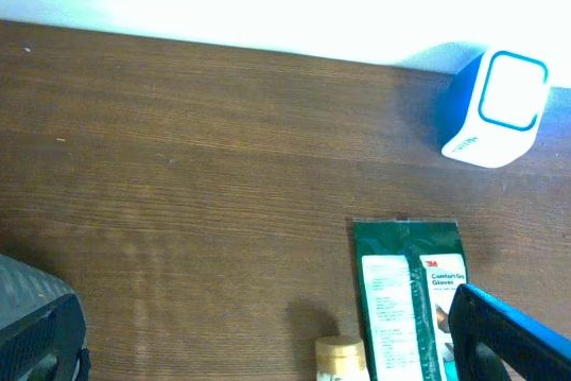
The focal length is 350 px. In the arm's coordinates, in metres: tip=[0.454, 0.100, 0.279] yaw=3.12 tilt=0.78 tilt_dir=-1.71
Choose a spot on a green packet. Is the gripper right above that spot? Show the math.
Green packet: pixel (410, 249)
Where the gripper would land: (224, 304)
Offset right in the image ~ 0.214 m
Offset up in the image ~ 0.064 m
Image right, in the arm's axes = (cos(yaw), sin(yaw)) = (cos(3.12), sin(3.12)) = (-1.000, 0.022)
Image up, in the arm's axes = (-sin(yaw), cos(yaw)) = (-0.022, -1.000)
Move = offset right * image right + offset up * image up = 0.214 * (-1.000, 0.022) + 0.064 * (-0.022, -1.000) = (-0.215, -0.059) m
New position = tip + move = (0.454, 0.100) + (-0.215, -0.059) = (0.239, 0.041) m
Distance to move = sqrt((-0.215)**2 + (-0.059)**2) = 0.223 m
Lined up (within 0.02 m)? 0.223 >= 0.02, so no
